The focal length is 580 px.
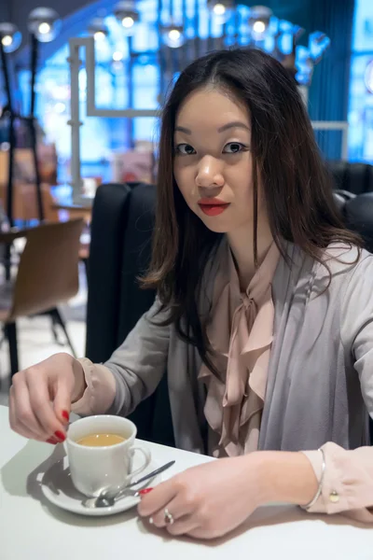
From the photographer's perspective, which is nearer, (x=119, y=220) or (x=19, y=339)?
(x=119, y=220)

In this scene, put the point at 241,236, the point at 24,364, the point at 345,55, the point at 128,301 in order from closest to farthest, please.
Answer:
the point at 241,236, the point at 128,301, the point at 24,364, the point at 345,55

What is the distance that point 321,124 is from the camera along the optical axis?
2453mm

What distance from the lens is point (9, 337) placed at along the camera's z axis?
2617 millimetres

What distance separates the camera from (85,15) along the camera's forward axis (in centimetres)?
920

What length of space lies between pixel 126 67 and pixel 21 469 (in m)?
9.46

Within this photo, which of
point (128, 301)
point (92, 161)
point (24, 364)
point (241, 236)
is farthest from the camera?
point (92, 161)

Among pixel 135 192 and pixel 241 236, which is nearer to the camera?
pixel 241 236

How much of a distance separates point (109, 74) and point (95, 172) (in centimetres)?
167

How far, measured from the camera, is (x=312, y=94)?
699cm

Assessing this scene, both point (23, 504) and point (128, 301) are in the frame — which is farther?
point (128, 301)

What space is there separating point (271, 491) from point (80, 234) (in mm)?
2152

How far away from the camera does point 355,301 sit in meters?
0.93

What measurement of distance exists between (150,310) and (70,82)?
1.20 m

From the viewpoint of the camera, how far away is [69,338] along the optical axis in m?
3.33

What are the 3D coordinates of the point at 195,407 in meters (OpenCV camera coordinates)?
(0.02, 0.25, 1.15)

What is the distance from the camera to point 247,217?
959 mm

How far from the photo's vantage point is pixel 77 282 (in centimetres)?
280

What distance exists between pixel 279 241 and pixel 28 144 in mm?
8450

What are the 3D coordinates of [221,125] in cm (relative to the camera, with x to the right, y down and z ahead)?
(5, -24, 89)

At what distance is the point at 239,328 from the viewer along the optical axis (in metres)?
1.05

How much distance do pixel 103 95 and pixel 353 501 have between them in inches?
385

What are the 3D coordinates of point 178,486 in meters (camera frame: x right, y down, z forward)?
(-0.01, 0.23, 0.65)
